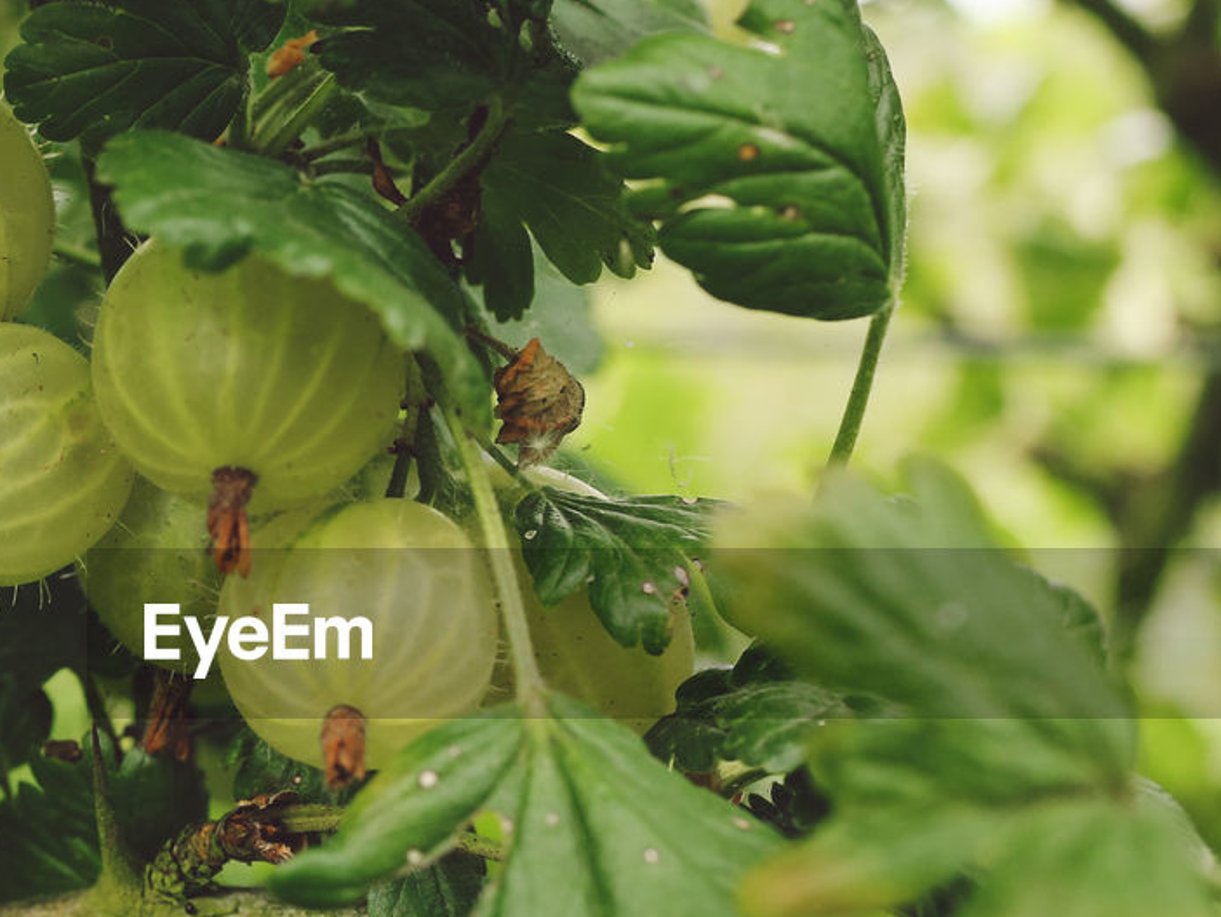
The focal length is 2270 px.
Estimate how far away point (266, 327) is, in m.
0.127
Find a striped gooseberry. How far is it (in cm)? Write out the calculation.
Pixel: (240, 385)
Opposite edges: (96, 322), (383, 444)
Apparent size = sqrt((383 - 96)**2 + (444 - 322)**2) = 312 px
Physical size ~ 1.8 cm
Distance from the camera = focal length * physical size / apparent size = 2270 * 1.8 / 312 = 13.1 cm
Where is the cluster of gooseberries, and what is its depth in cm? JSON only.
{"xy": [140, 428], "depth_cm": 13.1}
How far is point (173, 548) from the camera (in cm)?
14.3
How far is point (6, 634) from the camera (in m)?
0.164
